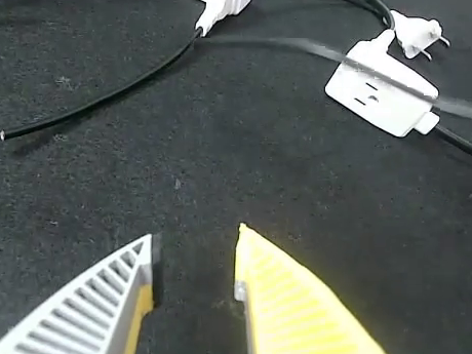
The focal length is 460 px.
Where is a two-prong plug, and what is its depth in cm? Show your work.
Pixel: (415, 31)
Edge pixels: (414, 57), (422, 18)
Size in pixels = √((422 − 414)² + (57 − 18)²) = 40 px
Physical size ≈ 2.4 cm
Depth = focal length × physical size ÷ size in pixels = 460 × 2.4 ÷ 40 = 27.6 cm
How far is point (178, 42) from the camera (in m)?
0.272
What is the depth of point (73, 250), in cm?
18.7
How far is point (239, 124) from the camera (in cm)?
23.9
